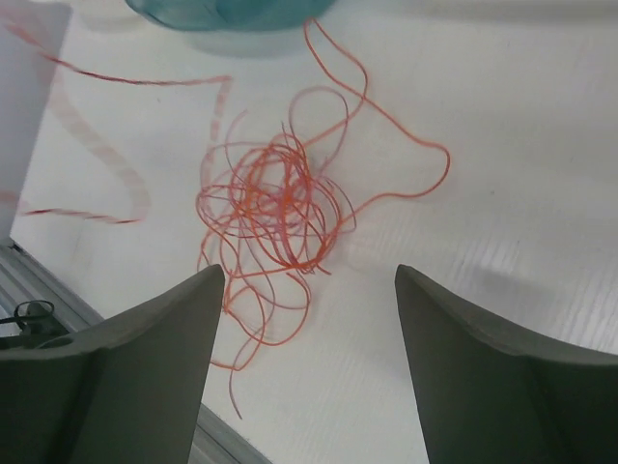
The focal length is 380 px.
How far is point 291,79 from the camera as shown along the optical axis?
342 millimetres

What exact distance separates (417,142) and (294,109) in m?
0.120

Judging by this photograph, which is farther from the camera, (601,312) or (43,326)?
(43,326)

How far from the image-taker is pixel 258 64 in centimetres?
36.5

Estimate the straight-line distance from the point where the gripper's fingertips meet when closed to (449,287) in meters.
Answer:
0.140

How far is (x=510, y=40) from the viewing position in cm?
24.8

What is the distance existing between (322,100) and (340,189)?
8.3 centimetres

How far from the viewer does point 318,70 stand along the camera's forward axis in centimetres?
32.7

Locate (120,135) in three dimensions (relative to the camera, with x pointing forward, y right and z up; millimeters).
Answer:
(476, -242, 129)

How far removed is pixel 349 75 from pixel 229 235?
0.178 m

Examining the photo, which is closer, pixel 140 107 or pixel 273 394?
pixel 273 394

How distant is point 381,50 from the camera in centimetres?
29.7

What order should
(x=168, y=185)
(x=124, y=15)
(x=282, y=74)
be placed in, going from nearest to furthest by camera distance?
1. (x=282, y=74)
2. (x=168, y=185)
3. (x=124, y=15)

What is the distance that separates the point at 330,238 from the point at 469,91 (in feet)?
0.476

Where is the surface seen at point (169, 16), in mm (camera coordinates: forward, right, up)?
(322, -121, 190)

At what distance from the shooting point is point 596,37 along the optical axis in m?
0.224

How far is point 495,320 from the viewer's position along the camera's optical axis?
3.64 inches

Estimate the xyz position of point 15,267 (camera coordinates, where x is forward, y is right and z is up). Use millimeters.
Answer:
(598, -472, -49)

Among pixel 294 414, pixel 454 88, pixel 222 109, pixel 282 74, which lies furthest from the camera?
pixel 222 109

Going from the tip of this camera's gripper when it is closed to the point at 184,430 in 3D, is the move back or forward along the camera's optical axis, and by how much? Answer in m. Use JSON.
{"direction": "back", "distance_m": 0.042}

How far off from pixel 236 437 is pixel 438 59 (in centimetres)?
35.1

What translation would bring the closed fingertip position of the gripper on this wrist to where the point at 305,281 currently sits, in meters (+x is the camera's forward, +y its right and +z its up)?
(0.161, -0.002, -0.019)

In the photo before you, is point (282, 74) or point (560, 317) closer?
point (560, 317)

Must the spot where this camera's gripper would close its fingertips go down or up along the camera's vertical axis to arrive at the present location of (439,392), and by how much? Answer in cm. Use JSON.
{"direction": "down", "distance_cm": 2.5}

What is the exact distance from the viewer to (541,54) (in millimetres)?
238

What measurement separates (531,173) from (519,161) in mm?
10

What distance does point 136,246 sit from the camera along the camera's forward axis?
0.434 m
